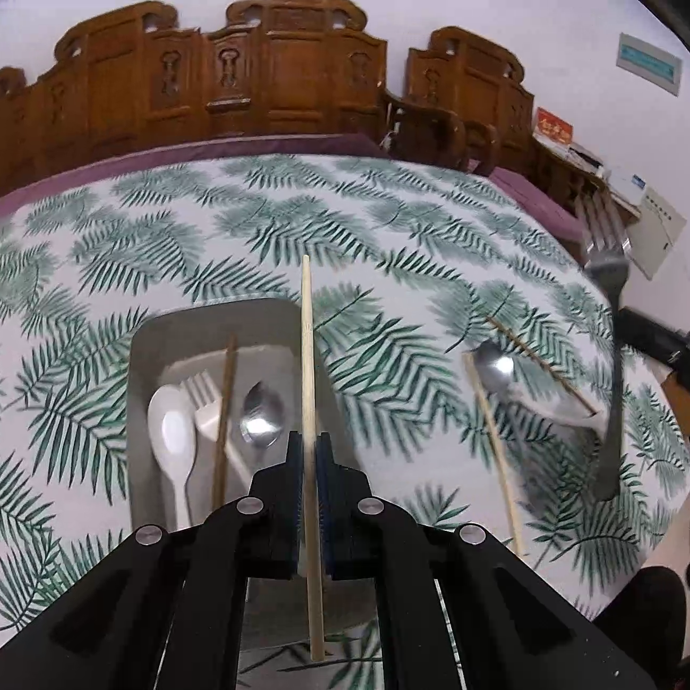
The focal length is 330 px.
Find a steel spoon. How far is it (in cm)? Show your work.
Pixel: (261, 425)
Endpoints: (258, 447), (267, 387)
Apparent size = √((267 − 258)² + (447 − 387)²) = 61 px
Real size ≈ 4.2 cm
Depth = focal length × real size ÷ apparent size = 330 × 4.2 ÷ 61 = 22.7 cm
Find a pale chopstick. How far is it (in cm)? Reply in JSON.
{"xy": [309, 384], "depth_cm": 14.6}
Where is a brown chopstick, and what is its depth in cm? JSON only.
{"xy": [220, 463], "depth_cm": 20.0}
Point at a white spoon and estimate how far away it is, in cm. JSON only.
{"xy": [170, 408], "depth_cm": 20.4}
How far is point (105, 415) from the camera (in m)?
0.217
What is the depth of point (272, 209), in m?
0.411
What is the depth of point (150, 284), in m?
0.306
